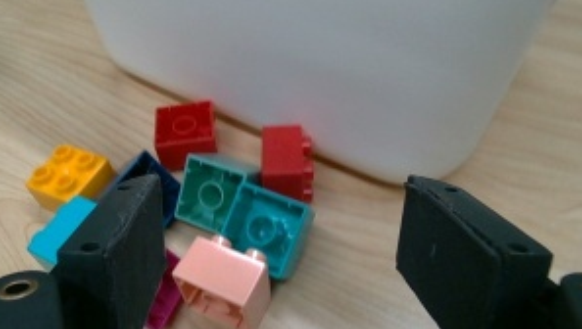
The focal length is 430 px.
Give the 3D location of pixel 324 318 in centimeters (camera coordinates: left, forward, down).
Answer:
(-1.4, 17.4, 6.4)

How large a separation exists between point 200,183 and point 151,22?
0.302 feet

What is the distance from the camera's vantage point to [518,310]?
0.240 ft

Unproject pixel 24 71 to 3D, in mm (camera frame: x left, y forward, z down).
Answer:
(199, 303, -70)

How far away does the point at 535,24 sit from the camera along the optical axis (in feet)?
0.507

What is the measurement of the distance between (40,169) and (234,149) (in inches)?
4.02

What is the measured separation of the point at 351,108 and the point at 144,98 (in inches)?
5.95

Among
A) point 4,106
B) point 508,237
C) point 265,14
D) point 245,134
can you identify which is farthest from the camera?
point 4,106

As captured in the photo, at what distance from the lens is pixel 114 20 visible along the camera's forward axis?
24.2 centimetres

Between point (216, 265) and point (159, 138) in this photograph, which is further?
point (159, 138)

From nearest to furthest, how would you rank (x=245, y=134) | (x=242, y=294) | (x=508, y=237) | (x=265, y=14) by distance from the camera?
(x=508, y=237) < (x=242, y=294) < (x=265, y=14) < (x=245, y=134)

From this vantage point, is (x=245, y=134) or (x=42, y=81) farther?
(x=42, y=81)

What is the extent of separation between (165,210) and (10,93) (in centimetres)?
17.3

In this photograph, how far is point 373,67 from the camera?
0.168 metres

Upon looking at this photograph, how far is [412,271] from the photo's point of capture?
9.7cm

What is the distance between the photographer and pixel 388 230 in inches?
8.02

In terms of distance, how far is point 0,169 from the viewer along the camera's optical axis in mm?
235

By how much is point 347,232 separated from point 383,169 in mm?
34

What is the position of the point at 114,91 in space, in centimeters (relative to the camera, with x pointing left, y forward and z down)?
(12.0, 28.2, -5.0)

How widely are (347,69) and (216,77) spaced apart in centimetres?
7.9

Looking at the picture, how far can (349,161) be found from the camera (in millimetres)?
212

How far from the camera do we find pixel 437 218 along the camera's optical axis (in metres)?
0.089

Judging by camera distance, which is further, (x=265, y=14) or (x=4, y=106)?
(x=4, y=106)
